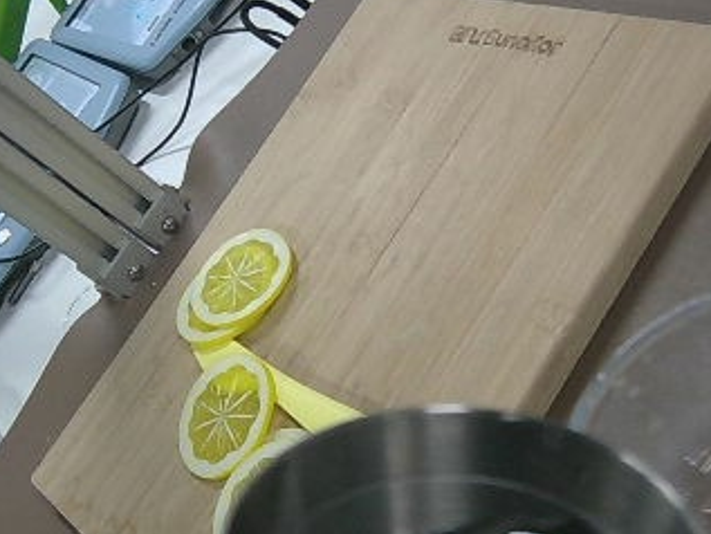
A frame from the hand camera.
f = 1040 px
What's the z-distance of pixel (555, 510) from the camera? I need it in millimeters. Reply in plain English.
Looks like 204 millimetres.
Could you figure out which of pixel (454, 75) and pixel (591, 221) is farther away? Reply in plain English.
Looks like pixel (454, 75).
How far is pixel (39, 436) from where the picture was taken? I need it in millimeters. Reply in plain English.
Approximately 578 millimetres.
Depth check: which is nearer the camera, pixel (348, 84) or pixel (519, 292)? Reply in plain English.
Pixel (519, 292) is in front.
